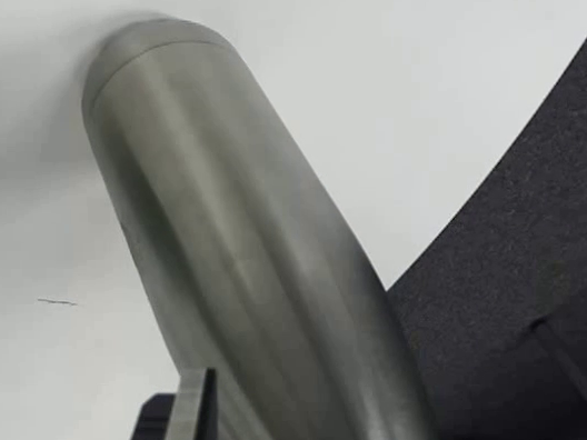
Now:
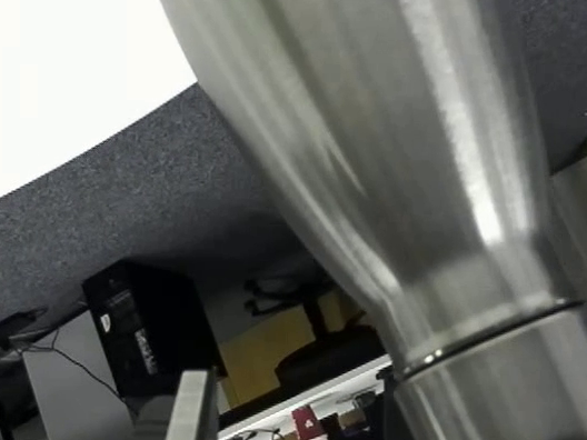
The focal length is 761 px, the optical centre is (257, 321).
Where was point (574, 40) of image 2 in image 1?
out of view
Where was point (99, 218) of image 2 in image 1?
out of view
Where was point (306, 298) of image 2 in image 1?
out of view
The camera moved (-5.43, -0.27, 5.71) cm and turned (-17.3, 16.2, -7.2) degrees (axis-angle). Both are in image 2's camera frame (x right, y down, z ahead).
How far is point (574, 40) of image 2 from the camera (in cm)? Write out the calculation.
Match in image 1: out of view, so can't triangulate
Estimated depth ≈ 230.1 cm
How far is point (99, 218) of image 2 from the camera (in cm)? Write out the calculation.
Match in image 1: out of view, so can't triangulate
Estimated depth ≈ 224.1 cm
